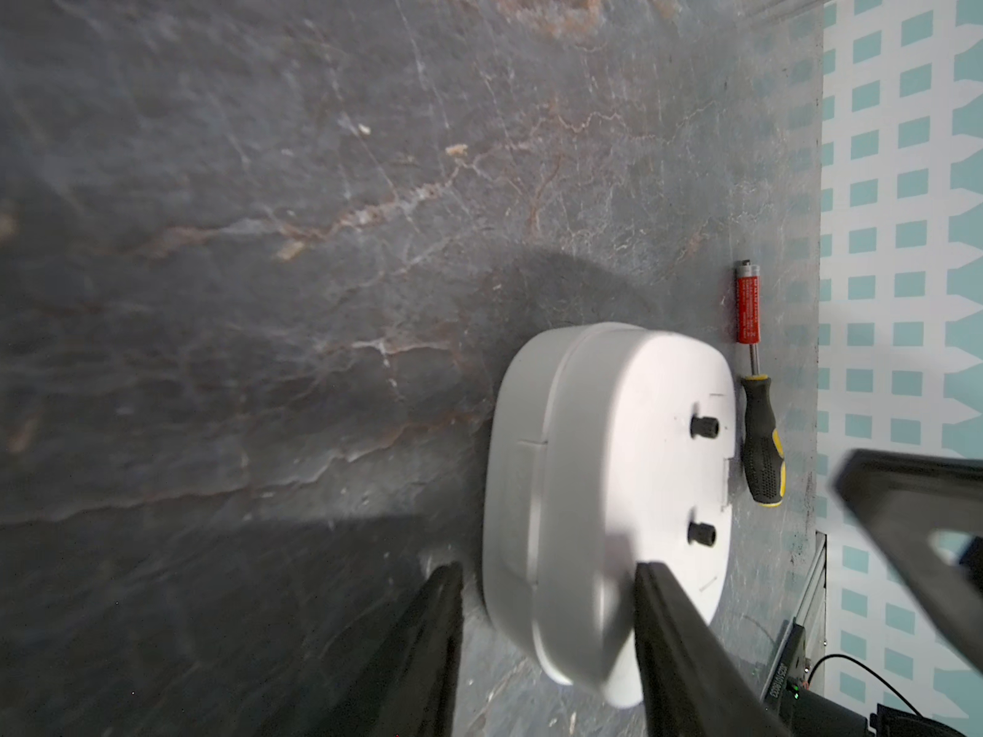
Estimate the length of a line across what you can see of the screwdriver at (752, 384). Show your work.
Actual span ≈ 15.6 cm
Edges: (737, 264), (769, 506)
Span in pixels = sqrt((769 - 737)^2 + (506 - 264)^2) = 244 px
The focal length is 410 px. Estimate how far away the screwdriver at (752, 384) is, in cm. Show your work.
Depth = focal length * actual span / span in pixels = 410 * 15.6 / 244 = 26.2 cm
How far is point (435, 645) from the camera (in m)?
0.079
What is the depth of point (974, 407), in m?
0.494
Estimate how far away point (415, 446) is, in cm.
9.7
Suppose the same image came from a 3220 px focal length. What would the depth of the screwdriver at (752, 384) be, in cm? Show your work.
Depth = focal length * actual span / span in pixels = 3220 * 15.6 / 244 = 205.9 cm
